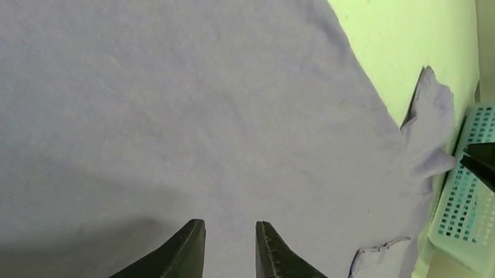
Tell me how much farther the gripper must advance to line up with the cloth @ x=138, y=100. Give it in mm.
38 mm
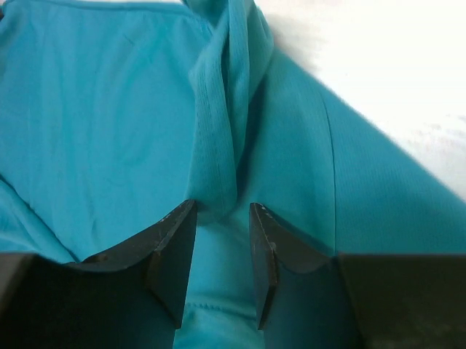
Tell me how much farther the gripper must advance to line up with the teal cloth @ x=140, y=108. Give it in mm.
90 mm
